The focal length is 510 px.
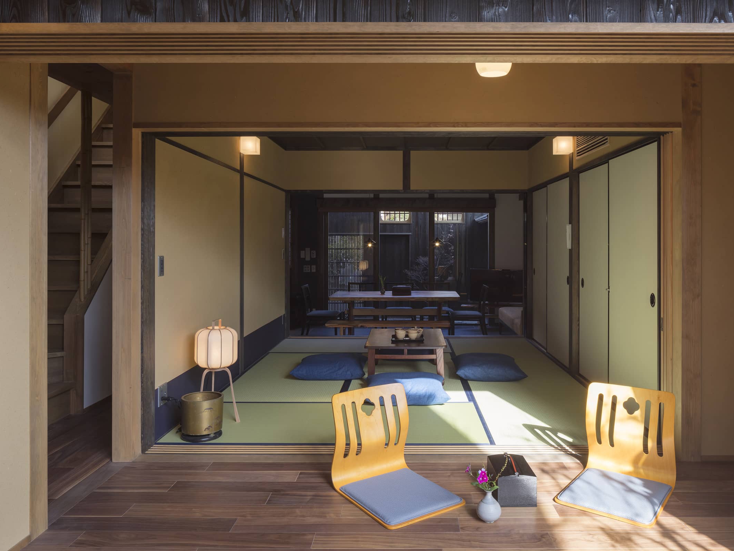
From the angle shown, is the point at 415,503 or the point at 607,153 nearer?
the point at 415,503

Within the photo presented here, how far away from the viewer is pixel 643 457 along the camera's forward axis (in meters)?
2.63

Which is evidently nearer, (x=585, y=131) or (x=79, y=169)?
(x=585, y=131)

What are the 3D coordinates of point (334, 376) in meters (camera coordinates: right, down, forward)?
(-0.30, 0.94, 4.81)

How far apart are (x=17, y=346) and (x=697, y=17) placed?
266cm

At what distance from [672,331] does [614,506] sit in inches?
47.2

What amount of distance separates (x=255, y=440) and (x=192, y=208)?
5.74 feet

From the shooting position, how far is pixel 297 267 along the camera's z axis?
9.27 metres

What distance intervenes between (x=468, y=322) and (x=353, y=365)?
4.54 m

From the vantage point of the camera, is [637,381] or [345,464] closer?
[345,464]

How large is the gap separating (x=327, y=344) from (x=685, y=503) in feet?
15.1

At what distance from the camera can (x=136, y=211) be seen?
122 inches

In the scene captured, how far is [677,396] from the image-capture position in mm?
2976

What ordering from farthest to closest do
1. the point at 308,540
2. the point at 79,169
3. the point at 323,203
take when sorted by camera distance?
the point at 323,203
the point at 79,169
the point at 308,540

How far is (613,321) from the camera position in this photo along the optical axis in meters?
4.10

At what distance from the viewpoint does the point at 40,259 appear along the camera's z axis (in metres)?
2.23

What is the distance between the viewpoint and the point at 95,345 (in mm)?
4249

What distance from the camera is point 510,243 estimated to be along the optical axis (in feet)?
30.5

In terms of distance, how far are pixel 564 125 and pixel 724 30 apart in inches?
63.2

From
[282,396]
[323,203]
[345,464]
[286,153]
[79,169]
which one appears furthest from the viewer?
[323,203]

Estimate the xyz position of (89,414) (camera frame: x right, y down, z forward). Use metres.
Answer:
(-2.16, 1.08, 4.06)

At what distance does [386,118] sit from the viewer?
3.10 meters

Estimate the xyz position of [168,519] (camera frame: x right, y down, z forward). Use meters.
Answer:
(-0.92, 1.13, 2.42)
